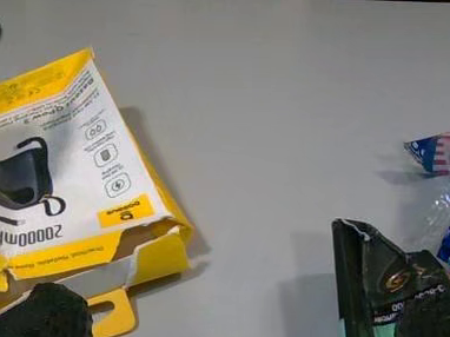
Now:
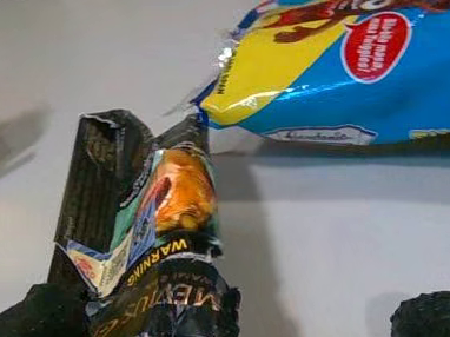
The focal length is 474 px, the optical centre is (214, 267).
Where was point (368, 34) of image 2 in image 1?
out of view
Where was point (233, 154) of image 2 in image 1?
hidden
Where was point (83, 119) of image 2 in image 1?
[335, 223]
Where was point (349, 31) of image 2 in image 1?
out of view
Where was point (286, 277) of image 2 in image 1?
out of view
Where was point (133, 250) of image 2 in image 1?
out of view
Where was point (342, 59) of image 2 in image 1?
out of view
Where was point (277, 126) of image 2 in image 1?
out of view
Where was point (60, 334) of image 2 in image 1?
on the gripper
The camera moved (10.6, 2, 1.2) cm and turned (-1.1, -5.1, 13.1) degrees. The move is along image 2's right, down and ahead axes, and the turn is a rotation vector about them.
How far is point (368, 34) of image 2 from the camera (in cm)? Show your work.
Same point in image 1: out of view, so can't triangulate
Depth: about 14.1 cm
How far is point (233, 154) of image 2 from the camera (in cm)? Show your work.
Same point in image 1: hidden, so can't triangulate
Depth: about 18.3 cm
